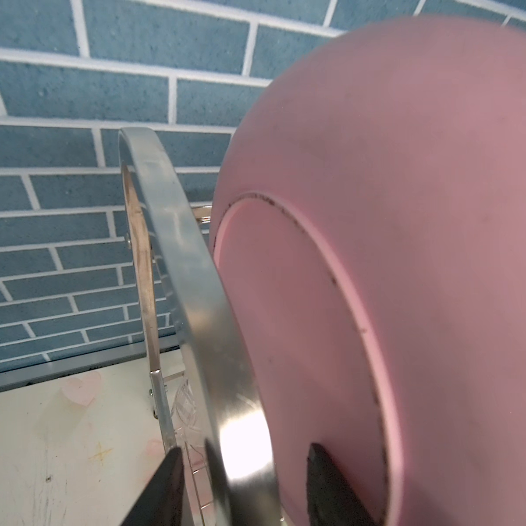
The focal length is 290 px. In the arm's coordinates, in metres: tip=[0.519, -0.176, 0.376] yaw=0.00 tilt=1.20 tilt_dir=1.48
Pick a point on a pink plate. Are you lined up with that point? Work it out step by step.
Pink plate: pixel (472, 228)
Spot straight below the gripper: (241, 458)
Gap right in the image ≈ 0.024 m
Gap up in the image ≈ 0.017 m
Image right, in the arm's axes = (cos(yaw), sin(yaw)) = (cos(0.00), sin(0.00)) = (1.000, 0.000)
Image up, in the arm's axes = (-sin(yaw), cos(yaw)) = (0.000, 1.000)
Move = gap right × image right + gap up × image up = 0.024 × (1.000, 0.000) + 0.017 × (0.000, 1.000) = (0.024, 0.017) m
Goal = tip + move = (0.519, -0.176) + (0.024, 0.017) = (0.543, -0.159) m
Length of the move = √(0.024² + 0.017²) = 0.029 m
Lined up (within 0.02 m)? 0.029 ≥ 0.02, so no
